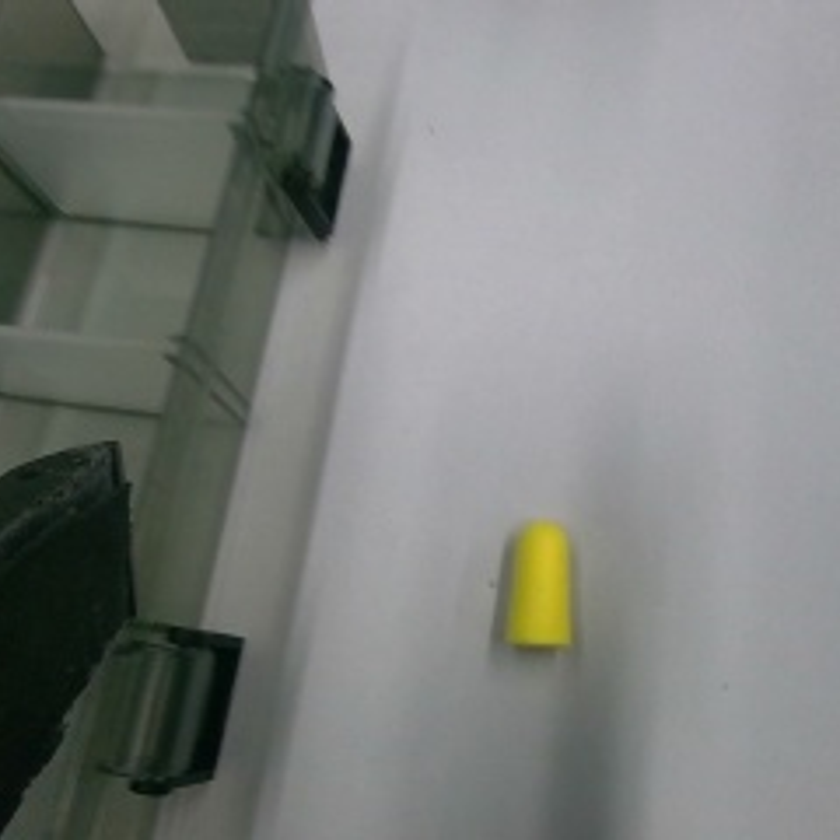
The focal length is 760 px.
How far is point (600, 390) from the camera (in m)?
0.169
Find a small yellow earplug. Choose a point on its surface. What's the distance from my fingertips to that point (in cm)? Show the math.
Where the fingertips would meet: at (498, 470), depth: about 11.4 cm
Small yellow earplug: at (540, 610), depth: about 14.4 cm
Ahead = object depth - fingertip depth = 14.4 - 11.4 = 3.0 cm
Right of the fingertips: about 1.1 cm
Down from the fingertips: about 2.9 cm
Distance = sqrt(ahead^2 + right^2 + down^2) = sqrt(3.0^2 + 1.1^2 + 2.9^2) = 4.3 cm
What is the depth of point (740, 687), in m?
0.149
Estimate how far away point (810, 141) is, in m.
0.184
